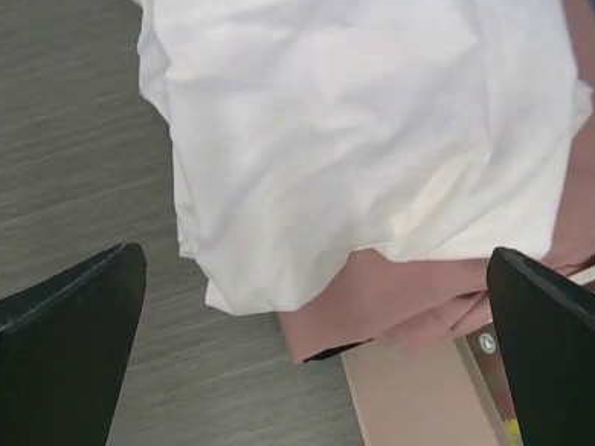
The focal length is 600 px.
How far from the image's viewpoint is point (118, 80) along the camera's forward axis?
0.38 m

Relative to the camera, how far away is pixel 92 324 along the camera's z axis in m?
0.12

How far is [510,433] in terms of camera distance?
31.9 cm

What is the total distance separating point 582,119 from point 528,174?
0.127 feet

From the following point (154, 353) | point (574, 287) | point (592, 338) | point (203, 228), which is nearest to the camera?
point (592, 338)

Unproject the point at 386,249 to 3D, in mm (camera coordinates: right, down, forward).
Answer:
(43, 12, 286)

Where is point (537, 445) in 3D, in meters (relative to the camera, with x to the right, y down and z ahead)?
(0.046, 0.043, 0.115)

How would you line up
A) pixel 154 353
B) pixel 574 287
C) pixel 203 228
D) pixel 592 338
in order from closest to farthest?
pixel 592 338 < pixel 574 287 < pixel 203 228 < pixel 154 353

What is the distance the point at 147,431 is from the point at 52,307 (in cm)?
27.6

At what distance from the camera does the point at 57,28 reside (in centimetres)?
38.9

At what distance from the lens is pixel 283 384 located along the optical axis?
35.4 cm

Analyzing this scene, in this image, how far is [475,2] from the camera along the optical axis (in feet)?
0.94

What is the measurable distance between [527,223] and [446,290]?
52mm

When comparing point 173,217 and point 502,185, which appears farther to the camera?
point 173,217

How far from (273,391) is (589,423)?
10.86 inches

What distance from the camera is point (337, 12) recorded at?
0.938 ft

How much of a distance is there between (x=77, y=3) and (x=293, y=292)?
0.827ft

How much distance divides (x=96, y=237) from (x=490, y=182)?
0.768 feet

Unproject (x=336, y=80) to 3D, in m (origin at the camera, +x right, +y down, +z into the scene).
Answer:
(0.019, -0.068, 0.279)

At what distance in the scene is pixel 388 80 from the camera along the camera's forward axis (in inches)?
11.01

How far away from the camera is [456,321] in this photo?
312mm

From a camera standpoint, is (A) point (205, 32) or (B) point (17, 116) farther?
(B) point (17, 116)

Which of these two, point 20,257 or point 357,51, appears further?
point 20,257
